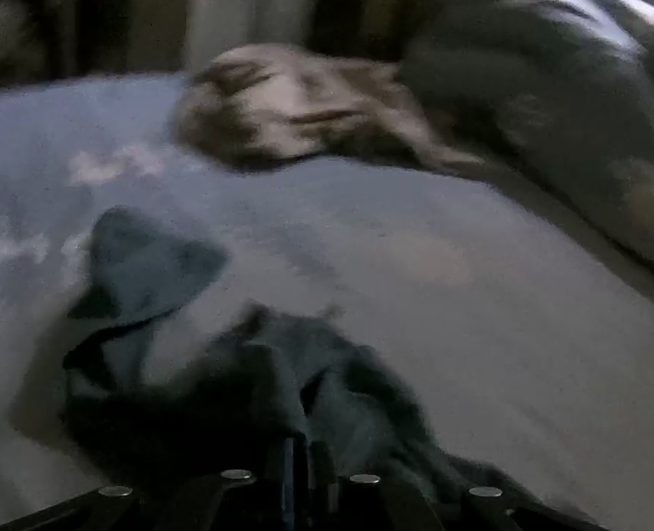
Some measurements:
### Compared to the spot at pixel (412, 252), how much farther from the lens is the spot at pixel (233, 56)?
Approx. 0.279 m

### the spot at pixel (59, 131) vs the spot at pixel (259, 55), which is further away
The spot at pixel (259, 55)

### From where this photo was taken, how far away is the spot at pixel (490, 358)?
Approx. 0.379 m

